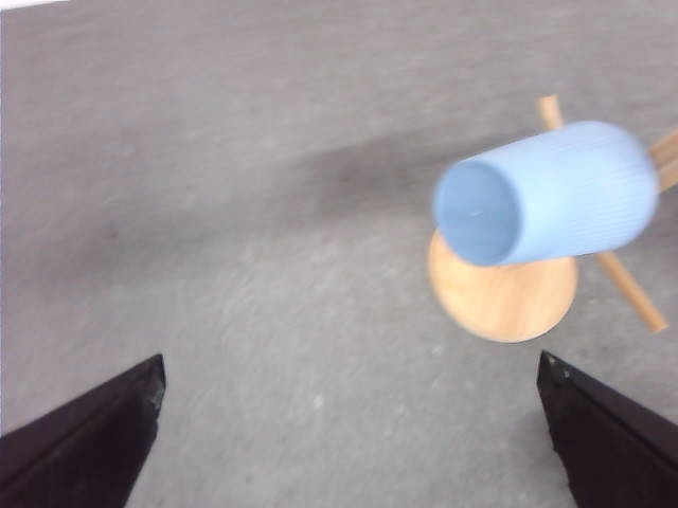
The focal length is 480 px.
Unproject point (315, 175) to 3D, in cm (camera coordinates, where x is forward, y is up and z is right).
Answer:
(51.2, 8.3, -4.0)

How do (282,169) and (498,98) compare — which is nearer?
(282,169)

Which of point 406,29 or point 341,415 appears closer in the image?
point 341,415

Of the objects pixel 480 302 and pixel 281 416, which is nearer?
pixel 281 416

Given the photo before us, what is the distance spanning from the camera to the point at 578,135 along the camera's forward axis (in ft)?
0.852

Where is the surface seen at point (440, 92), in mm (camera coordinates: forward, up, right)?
(557, 186, 101)

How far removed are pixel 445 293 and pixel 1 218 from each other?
436 millimetres

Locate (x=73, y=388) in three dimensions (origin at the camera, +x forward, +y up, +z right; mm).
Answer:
(426, -120, -246)

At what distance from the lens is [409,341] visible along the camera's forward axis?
471 mm

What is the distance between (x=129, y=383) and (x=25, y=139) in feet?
1.633

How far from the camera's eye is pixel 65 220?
0.469 metres

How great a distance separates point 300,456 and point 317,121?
343 mm

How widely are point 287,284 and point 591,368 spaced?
12.32 inches

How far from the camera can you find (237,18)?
559mm

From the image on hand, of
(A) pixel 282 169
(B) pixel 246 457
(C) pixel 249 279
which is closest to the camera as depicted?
(B) pixel 246 457

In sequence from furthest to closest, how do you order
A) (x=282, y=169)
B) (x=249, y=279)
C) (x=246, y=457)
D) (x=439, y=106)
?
(x=439, y=106) > (x=282, y=169) > (x=249, y=279) > (x=246, y=457)

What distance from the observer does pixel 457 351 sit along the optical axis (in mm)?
473

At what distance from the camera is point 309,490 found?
422 millimetres

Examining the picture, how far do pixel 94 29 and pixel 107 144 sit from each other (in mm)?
146

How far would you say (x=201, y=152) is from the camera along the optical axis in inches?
19.90

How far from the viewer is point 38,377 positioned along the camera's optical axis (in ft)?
1.397

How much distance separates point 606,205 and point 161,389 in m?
0.233

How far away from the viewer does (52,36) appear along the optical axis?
20.74 inches
